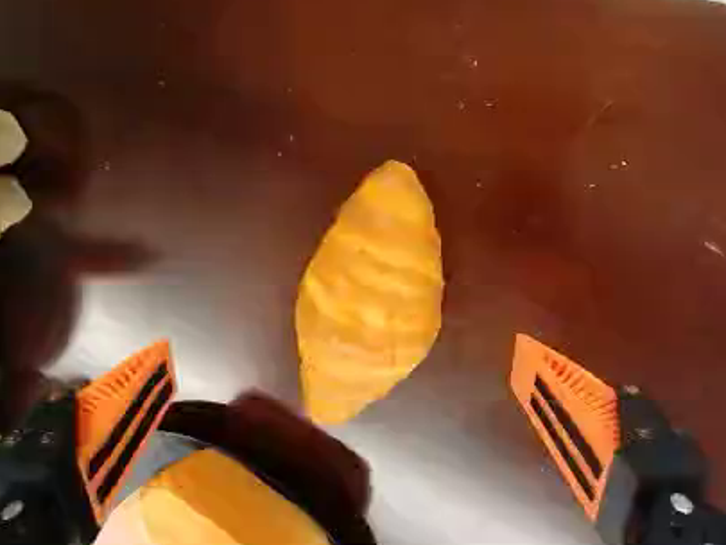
From where the picture was taken, pixel (69, 97) is about 10.0 inches away.
distance from pixel (69, 97) to the croissant at (371, 291) is roughly 9.2 inches
The croissant at (371, 291) sits 7.4 inches from the camera.
The Euclidean distance from pixel (490, 519) to pixel (33, 298) measures 14.2 inches.
Pixel (33, 298) is at a depth of 12.9 inches.
Along the camera's viewing axis, pixel (207, 380) is 11.7 inches out.
The image puts pixel (60, 296) at a depth of 12.5 inches.
